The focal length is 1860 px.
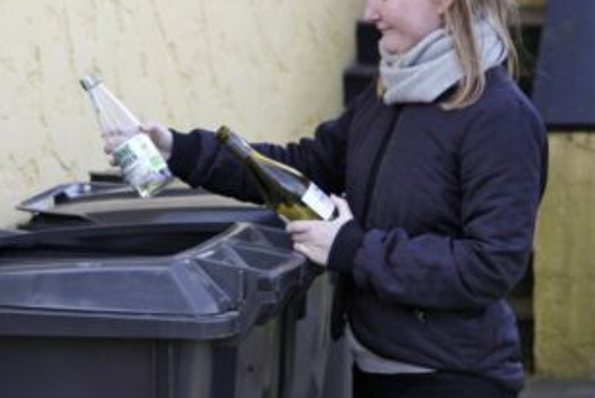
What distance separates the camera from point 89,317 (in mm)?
2936

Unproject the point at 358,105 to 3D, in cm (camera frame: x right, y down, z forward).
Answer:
(12, -19, 368)

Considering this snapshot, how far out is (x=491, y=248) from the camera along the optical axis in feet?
10.7

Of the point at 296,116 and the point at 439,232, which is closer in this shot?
the point at 439,232

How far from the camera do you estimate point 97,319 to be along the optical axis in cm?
293

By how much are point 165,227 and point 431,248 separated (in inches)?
25.0

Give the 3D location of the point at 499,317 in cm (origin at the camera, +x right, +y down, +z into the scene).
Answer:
(38, 22, 349)

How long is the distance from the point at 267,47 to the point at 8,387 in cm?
379

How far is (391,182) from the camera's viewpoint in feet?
11.2

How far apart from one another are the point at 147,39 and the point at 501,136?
2.24 m

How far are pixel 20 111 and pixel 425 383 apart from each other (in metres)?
1.43

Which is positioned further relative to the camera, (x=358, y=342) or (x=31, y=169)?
(x=31, y=169)

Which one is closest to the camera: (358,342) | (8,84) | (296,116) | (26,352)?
(26,352)

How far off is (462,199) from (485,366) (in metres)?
0.32

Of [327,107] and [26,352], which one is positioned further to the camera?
[327,107]

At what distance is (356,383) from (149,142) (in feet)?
2.01

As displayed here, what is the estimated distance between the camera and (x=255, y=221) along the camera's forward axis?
12.4 ft

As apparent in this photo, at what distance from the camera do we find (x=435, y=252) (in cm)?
331

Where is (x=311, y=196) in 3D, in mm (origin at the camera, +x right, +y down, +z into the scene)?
(27, -5, 3463)

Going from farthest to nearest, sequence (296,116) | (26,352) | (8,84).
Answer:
(296,116)
(8,84)
(26,352)

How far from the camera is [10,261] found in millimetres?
3320

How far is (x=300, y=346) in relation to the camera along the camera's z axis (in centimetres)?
366

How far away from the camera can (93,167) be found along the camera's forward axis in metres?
4.91
